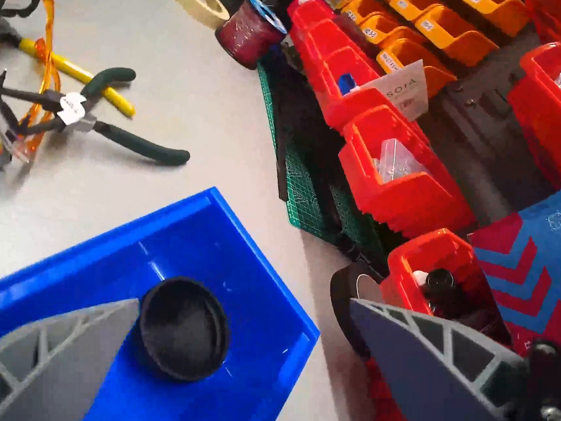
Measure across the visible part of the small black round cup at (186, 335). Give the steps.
Actual size ≈ 5.6 cm
Edges: (164, 280), (203, 378)
Size in pixels = √((203 − 164)² + (378 − 280)²) = 105 px
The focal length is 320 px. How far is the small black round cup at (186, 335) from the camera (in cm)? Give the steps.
Depth = focal length × actual size / size in pixels = 320 × 5.6 / 105 = 17.1 cm
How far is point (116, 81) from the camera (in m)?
0.290
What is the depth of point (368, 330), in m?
0.097
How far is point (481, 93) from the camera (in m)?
0.406
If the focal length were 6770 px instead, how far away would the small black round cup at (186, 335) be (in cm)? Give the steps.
Depth = focal length × actual size / size in pixels = 6770 × 5.6 / 105 = 361.1 cm
